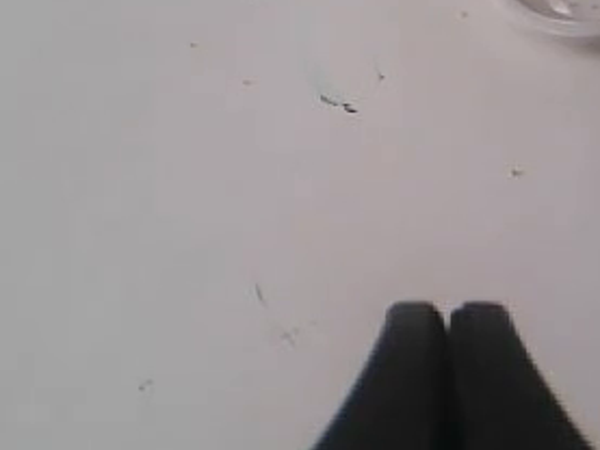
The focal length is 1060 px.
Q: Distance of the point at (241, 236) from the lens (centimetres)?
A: 29.9 cm
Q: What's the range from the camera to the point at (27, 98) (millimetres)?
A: 353 mm
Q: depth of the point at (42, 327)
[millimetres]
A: 292 mm
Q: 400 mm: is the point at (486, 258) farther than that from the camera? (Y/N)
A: N
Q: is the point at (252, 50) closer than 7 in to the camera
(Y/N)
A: N
